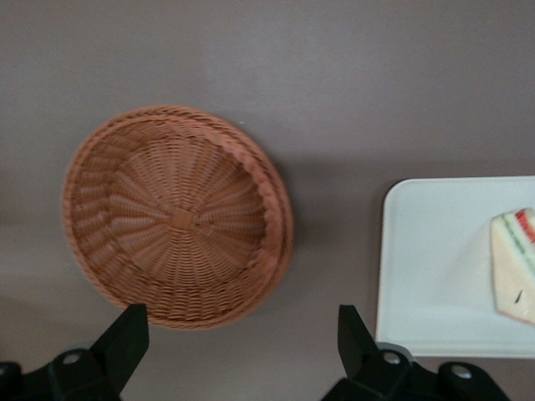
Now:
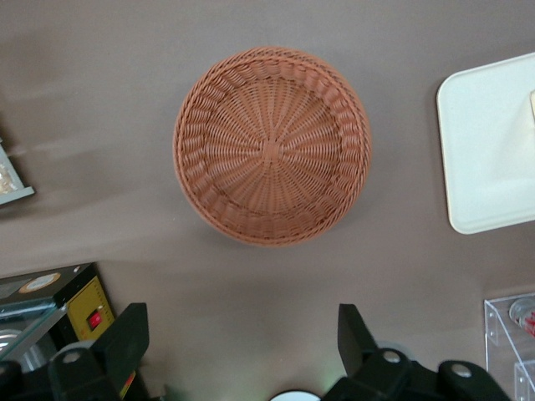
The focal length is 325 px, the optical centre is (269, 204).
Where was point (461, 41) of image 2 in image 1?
[424, 144]
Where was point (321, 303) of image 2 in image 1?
[220, 390]
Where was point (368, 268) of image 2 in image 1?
[278, 365]
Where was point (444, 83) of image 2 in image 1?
[396, 187]
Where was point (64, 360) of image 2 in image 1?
on the gripper
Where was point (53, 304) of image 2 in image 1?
out of view
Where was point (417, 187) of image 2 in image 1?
[347, 292]
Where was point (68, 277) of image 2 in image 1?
out of view
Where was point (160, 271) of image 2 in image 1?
[44, 317]
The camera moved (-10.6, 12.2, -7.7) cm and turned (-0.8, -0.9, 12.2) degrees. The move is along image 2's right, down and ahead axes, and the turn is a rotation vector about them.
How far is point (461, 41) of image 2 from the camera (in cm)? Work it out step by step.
Same point in image 1: (424, 144)
Lens distortion: small
Without the rotation = (424, 144) rotated by (0.8, 0.9, -12.2) degrees = (414, 107)
Parallax in y = 107 - 41 = 66 px
Pixels from centre = 107 - 204 = -97 px
Depth = (focal length * move down - pixels from centre * move ahead) / parallax = (325 * 12.2 - (-97) * (-7.7)) / 66 = (3965 - 746.9) / 66 = 3218.1 / 66 = 48.8 cm
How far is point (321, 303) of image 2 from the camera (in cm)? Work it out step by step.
Same point in image 1: (220, 390)
Lens distortion: small
Without the rotation = (220, 390) rotated by (0.8, 0.9, -12.2) degrees = (265, 389)
Parallax in y = 389 - 303 = 86 px
Pixels from centre = 389 - 204 = 185 px
Depth = (focal length * move down - pixels from centre * move ahead) / parallax = (325 * 12.2 - 185 * (-7.7)) / 86 = (3965 - (-1424.5)) / 86 = 5389.5 / 86 = 62.7 cm
